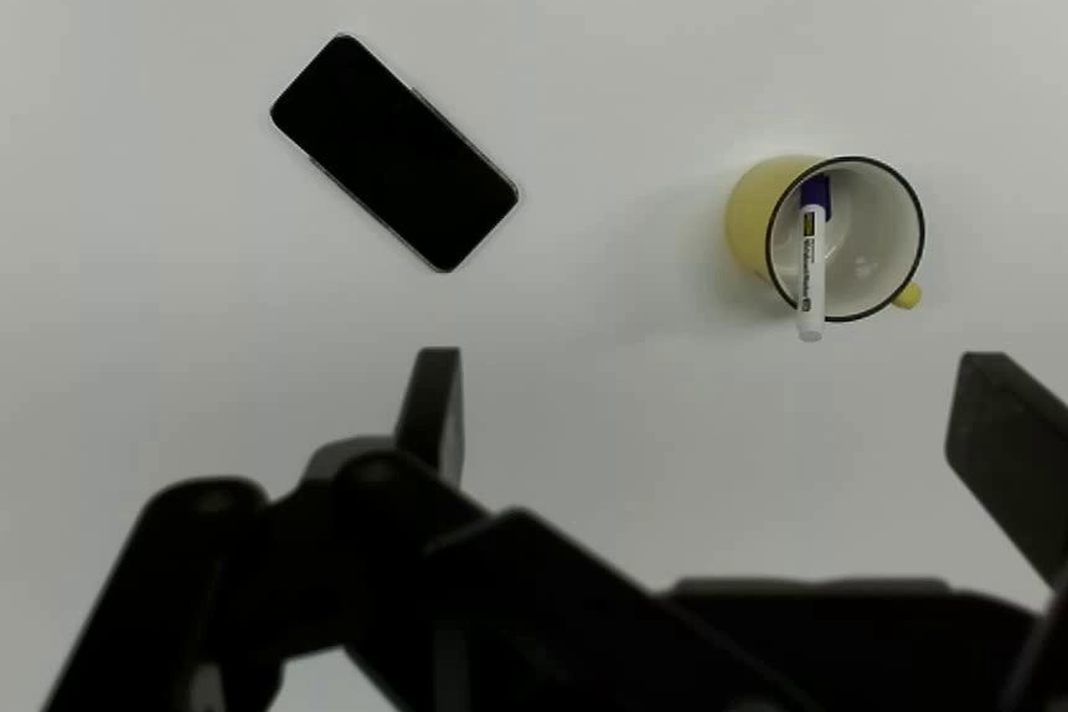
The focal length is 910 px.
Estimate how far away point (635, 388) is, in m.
0.613
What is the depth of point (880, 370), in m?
0.634
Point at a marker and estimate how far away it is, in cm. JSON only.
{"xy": [814, 187], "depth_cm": 56.2}
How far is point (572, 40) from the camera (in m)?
0.557
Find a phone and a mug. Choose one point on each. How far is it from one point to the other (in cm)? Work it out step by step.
Phone: at (367, 128), depth ≈ 55.2 cm
Mug: at (875, 237), depth ≈ 55.9 cm
Offset in the image plane ≈ 31.7 cm
Depth offset = 55.9 − 55.2 = 0.7 cm
Distance = √(offset in the image plane² + depth offset²) = √(31.7² + 0.7²) = 31.7 cm
